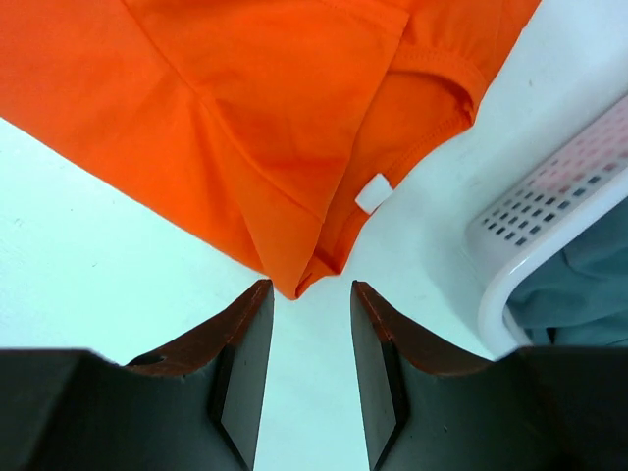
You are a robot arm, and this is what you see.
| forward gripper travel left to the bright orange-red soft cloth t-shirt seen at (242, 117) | 12.5 centimeters |
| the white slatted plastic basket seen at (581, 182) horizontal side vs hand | right |
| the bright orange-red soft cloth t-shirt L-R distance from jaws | left by 4.2 centimeters |
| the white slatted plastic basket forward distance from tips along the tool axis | 8.9 centimeters |
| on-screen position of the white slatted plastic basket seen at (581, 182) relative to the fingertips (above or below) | above |
